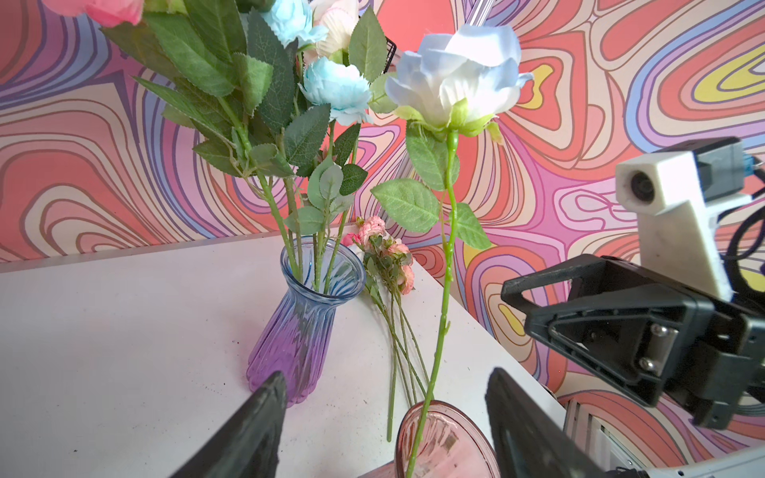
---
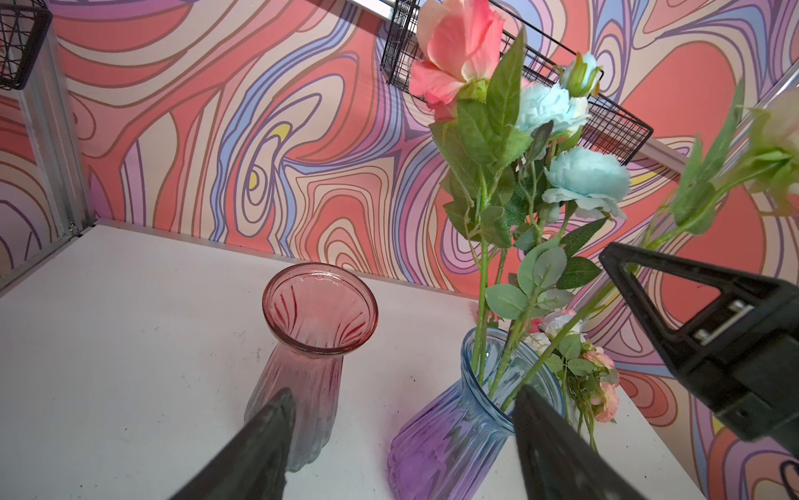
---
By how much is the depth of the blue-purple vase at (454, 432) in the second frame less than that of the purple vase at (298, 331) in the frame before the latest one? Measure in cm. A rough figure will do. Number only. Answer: 5
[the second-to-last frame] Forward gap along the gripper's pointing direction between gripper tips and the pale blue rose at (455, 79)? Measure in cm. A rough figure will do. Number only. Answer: 12
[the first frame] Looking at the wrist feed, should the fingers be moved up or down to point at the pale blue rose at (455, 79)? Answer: up
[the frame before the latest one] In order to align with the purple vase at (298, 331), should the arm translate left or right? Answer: left
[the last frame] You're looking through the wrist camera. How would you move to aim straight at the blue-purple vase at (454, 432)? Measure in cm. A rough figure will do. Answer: right: 5 and down: 19
